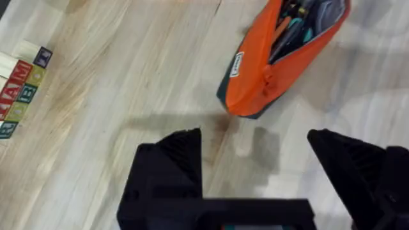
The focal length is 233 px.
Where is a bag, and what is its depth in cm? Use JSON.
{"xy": [256, 70], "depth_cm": 28.9}
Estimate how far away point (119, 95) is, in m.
0.372
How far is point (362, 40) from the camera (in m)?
0.396
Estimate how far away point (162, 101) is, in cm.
37.3
